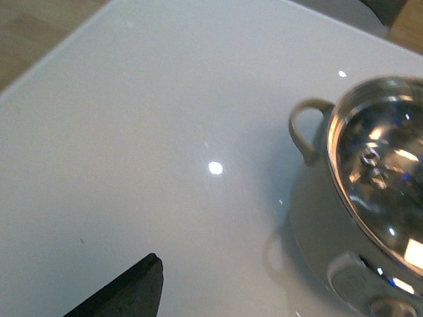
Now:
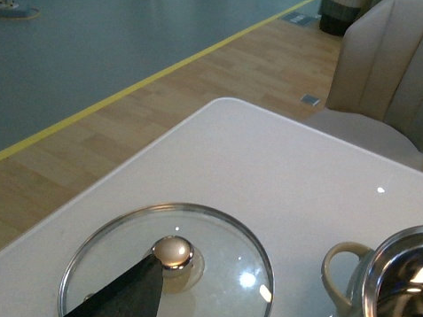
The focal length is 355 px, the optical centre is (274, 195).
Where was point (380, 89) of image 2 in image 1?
out of view
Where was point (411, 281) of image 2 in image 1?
[370, 136]
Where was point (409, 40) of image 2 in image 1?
out of view
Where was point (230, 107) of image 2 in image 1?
out of view
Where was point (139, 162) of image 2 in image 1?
[87, 35]
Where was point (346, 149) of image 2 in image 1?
[308, 16]
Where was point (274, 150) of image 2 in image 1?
[233, 19]
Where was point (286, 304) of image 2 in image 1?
[256, 167]
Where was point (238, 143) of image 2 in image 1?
[193, 11]
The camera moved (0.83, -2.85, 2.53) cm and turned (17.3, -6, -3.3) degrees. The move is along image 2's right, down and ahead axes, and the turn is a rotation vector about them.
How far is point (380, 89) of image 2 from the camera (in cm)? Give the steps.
In image 1: out of view, so can't triangulate
Depth ≈ 139.1 cm
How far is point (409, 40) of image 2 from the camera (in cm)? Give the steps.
In image 1: out of view, so can't triangulate
Depth ≈ 127.0 cm
